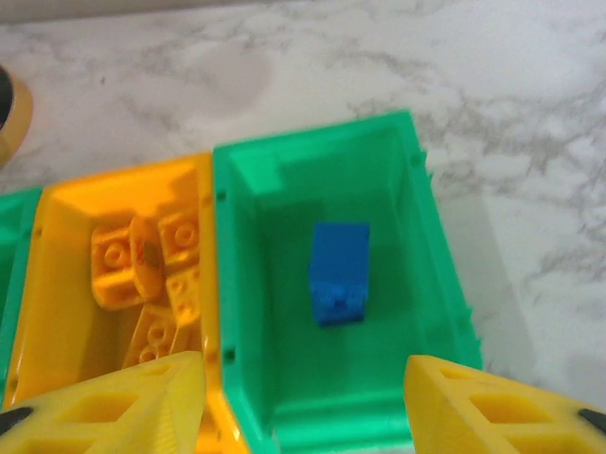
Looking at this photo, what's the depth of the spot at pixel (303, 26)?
358mm
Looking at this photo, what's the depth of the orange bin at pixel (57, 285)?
234mm
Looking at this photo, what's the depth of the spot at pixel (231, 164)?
226mm
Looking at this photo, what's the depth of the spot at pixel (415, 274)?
240mm
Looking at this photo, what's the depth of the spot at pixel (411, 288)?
251mm
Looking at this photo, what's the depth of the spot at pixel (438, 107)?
302mm
